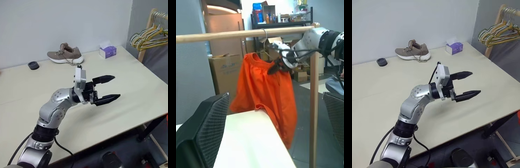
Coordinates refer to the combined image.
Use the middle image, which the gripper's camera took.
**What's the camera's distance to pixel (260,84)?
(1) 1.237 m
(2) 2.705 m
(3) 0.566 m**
3

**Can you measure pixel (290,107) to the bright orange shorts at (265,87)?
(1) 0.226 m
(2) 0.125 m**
2

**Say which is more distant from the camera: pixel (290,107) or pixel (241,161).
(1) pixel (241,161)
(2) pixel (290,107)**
2

